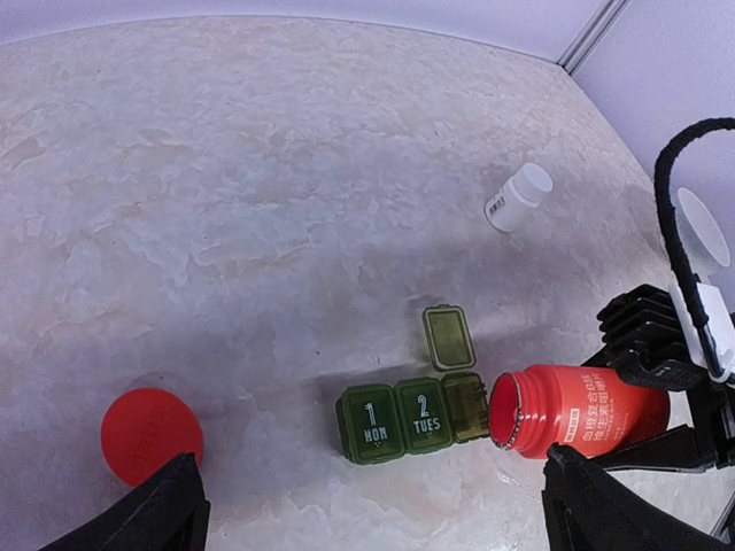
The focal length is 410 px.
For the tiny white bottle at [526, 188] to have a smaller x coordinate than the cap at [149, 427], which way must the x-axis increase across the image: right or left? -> left
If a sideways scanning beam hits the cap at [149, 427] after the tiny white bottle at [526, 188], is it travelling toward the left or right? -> left
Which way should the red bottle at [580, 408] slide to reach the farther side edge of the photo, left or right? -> left
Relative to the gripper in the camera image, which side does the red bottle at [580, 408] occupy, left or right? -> right
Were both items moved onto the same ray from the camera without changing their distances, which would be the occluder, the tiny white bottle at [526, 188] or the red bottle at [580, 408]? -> the red bottle
